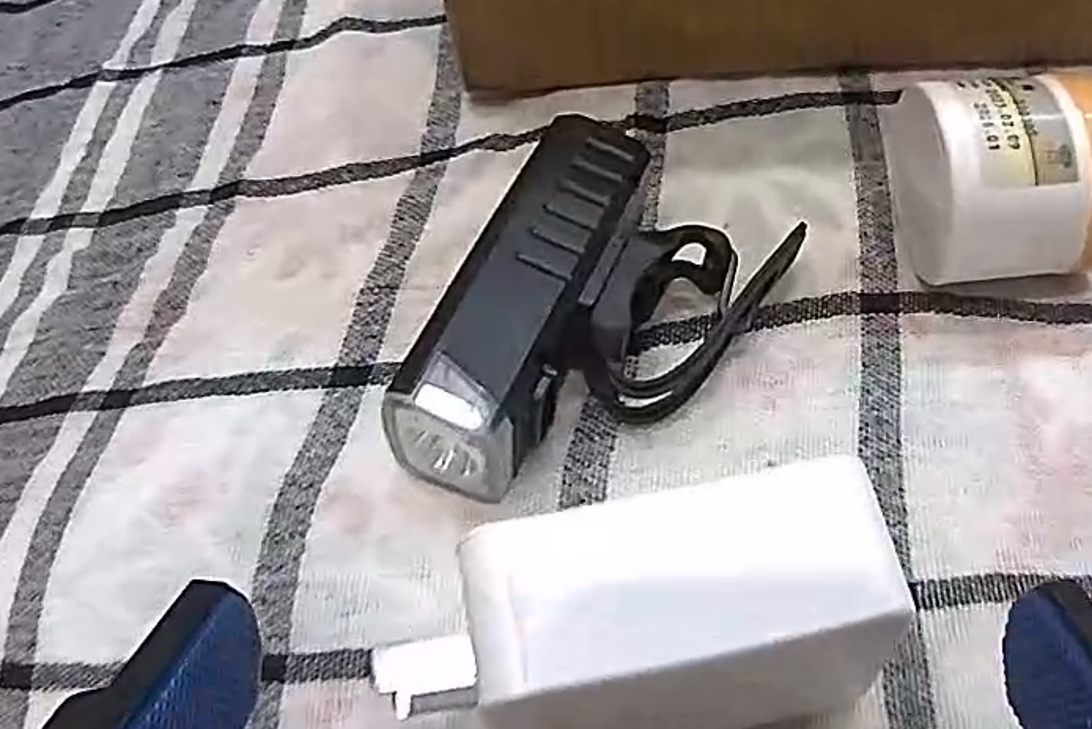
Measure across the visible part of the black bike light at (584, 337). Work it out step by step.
Actual span ≈ 4.6 cm
Edges: (460, 266), (689, 398)
Span in pixels = sqrt((689 - 460)^2 + (398 - 266)^2) = 264 px
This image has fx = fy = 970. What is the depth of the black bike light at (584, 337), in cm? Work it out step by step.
Distance from the camera = focal length * actual span / span in pixels = 970 * 4.6 / 264 = 16.9 cm
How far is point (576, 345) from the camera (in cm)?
16.3
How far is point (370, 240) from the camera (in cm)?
20.2
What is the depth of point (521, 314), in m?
0.157
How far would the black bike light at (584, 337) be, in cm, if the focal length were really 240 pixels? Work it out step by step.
Distance from the camera = focal length * actual span / span in pixels = 240 * 4.6 / 264 = 4.2 cm
